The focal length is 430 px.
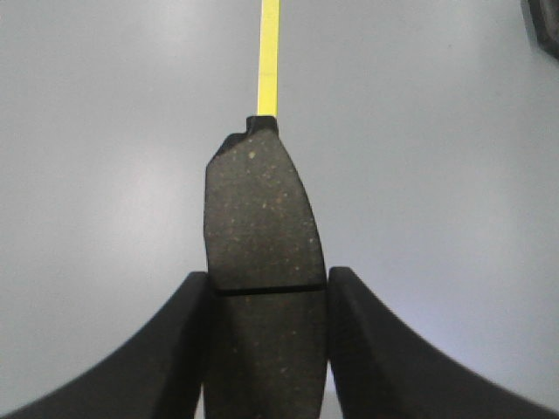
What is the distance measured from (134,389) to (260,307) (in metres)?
0.05

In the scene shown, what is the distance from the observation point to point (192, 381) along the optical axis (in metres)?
0.09

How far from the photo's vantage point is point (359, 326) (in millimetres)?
91

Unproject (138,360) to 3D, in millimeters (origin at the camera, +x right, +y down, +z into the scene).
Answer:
(-23, 29, 77)

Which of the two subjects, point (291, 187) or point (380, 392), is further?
point (291, 187)

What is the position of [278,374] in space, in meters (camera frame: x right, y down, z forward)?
(0.002, 0.047, 0.114)

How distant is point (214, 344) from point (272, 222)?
0.04m

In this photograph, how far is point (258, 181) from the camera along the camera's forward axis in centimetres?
13.2

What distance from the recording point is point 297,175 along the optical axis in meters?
0.13

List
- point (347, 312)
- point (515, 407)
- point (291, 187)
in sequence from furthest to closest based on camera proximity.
point (291, 187)
point (347, 312)
point (515, 407)

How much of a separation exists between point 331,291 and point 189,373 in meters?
0.04

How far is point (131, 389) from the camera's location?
0.07 m

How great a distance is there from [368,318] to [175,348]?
0.04 m

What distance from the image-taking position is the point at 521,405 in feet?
0.20

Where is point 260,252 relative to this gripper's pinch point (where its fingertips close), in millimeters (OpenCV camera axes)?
(-3, -13, 1)

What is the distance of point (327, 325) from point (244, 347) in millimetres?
23

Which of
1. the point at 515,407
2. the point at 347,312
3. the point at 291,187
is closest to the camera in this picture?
the point at 515,407

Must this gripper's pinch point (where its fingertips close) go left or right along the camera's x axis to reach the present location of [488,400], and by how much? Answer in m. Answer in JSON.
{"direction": "right", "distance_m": 0.032}

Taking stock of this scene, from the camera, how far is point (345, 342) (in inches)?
4.00

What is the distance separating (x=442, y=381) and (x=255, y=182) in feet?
0.25

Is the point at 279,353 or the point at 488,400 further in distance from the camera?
the point at 279,353

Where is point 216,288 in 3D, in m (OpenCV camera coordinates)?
(-0.014, 0.026, 0.117)

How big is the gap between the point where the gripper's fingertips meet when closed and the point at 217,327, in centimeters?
1.8

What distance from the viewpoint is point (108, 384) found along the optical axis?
69 millimetres

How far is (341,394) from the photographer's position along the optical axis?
107 mm
